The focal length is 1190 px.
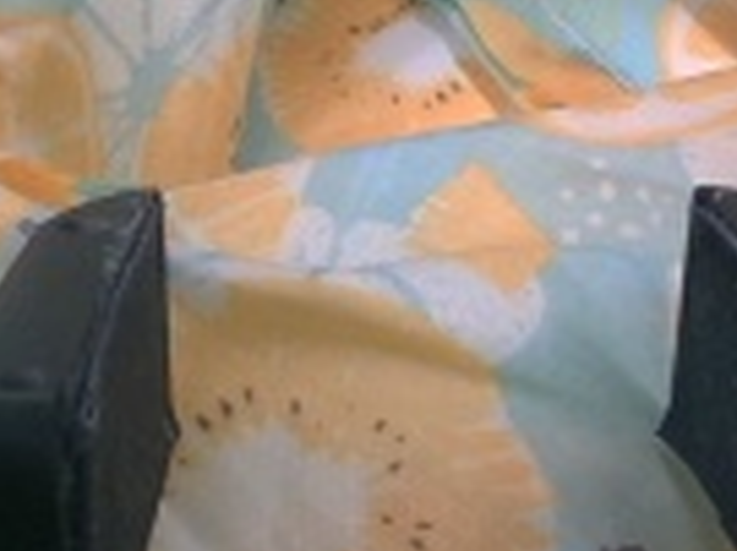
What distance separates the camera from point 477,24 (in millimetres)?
173

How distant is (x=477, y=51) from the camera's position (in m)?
0.17

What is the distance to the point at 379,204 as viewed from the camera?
0.454ft

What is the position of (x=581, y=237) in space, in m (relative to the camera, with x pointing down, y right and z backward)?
(-0.004, 0.024, -0.132)

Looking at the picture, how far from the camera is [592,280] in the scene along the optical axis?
0.407 ft

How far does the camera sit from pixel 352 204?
139 millimetres

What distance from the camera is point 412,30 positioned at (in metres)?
0.18

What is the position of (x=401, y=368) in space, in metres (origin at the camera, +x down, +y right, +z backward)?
(0.010, 0.004, -0.132)

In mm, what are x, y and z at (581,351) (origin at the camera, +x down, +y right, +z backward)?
(8, 21, -121)

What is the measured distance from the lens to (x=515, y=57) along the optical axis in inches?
6.70

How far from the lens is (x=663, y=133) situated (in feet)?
0.45

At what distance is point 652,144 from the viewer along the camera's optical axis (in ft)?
0.45
